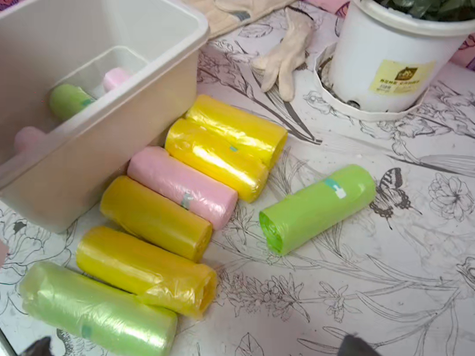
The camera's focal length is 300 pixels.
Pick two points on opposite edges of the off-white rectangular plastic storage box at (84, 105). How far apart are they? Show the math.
Actual span ≈ 22.0 cm
Edges: (7, 9), (128, 160)
Span in pixels = sqrt((128 - 7)^2 + (160 - 9)^2) = 193 px
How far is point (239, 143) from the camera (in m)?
0.38
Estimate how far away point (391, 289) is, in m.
0.32
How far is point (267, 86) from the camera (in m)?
0.47
